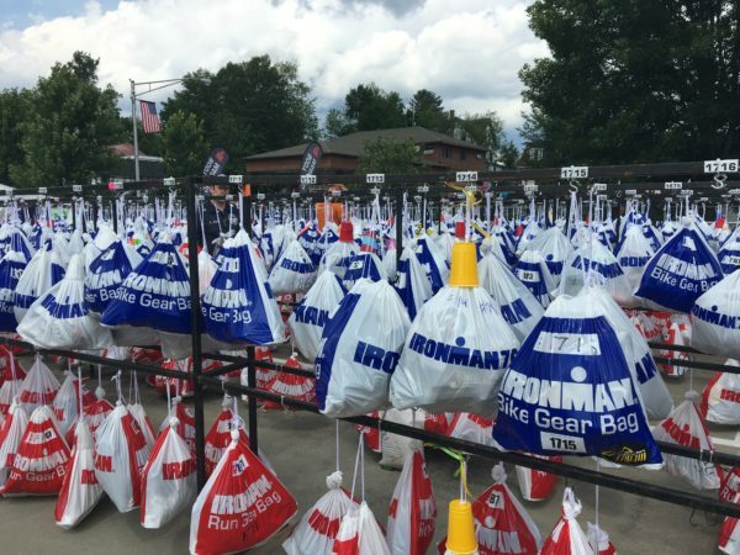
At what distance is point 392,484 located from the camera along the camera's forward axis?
164 inches

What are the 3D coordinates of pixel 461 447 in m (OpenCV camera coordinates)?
(0.37, 0.68, 2.32)

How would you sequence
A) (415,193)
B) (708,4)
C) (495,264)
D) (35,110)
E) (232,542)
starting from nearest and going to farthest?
(495,264)
(232,542)
(415,193)
(708,4)
(35,110)

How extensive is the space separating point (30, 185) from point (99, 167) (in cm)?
311

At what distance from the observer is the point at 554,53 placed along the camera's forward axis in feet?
74.3

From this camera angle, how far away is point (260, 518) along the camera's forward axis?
3.11 metres

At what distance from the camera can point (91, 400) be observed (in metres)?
4.59

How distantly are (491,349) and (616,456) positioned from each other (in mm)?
496

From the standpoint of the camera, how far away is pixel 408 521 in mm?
2717

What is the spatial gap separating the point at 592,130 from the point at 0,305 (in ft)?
67.2

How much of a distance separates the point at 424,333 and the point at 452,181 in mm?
893

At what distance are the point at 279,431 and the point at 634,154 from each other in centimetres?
1955

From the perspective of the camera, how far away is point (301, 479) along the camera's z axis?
169 inches

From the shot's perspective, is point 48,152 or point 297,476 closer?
point 297,476

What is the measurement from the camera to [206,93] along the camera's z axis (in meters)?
67.8

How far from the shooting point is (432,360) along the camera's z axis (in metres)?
1.99

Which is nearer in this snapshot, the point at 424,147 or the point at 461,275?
the point at 461,275

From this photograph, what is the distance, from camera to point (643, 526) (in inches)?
143

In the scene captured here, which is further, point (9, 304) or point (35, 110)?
point (35, 110)

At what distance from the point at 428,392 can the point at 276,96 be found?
70.4 m

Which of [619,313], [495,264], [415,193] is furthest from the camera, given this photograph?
[415,193]

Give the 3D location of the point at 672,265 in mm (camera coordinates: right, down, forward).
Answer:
(1740, -67, 3318)

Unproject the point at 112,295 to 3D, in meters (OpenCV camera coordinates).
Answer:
(-1.43, 0.10, 3.20)
